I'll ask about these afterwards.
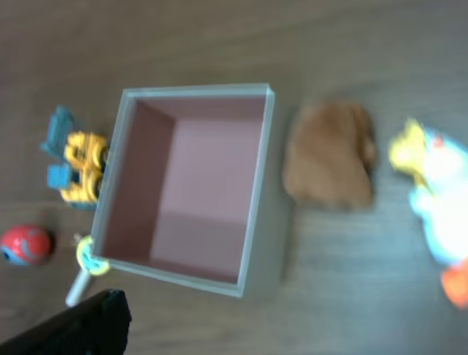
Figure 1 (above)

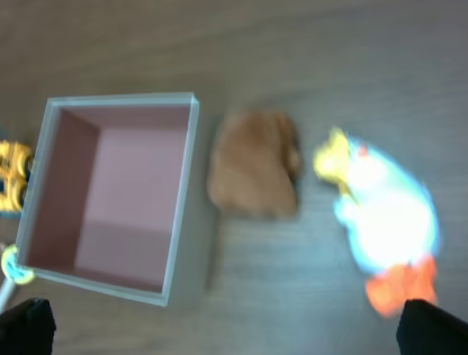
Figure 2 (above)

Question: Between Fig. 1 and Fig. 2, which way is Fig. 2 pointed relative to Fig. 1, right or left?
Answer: right

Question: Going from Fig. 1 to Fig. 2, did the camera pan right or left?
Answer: right

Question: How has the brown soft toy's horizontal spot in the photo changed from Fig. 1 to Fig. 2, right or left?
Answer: left

